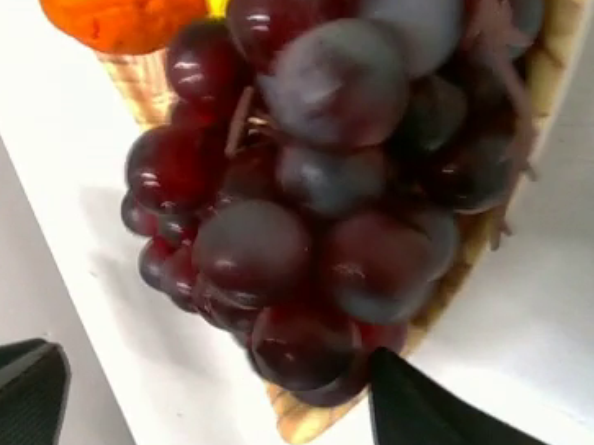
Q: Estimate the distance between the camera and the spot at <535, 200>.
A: Roughly 18.5 centimetres.
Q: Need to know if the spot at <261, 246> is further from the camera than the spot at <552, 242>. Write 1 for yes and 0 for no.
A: 0
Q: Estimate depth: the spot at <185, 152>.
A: Close to 13.6 centimetres.
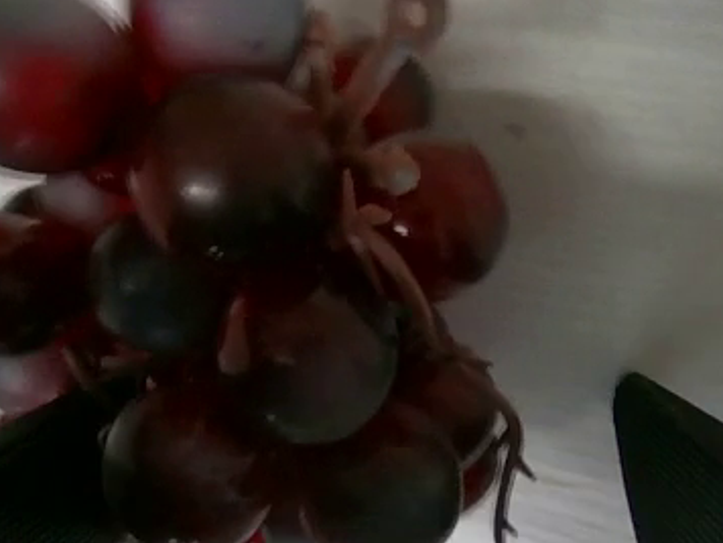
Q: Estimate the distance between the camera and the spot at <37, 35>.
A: Roughly 9.2 centimetres.
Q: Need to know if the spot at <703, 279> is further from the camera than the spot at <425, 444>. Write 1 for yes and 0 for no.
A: 1
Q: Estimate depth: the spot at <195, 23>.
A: Close to 9.4 centimetres.
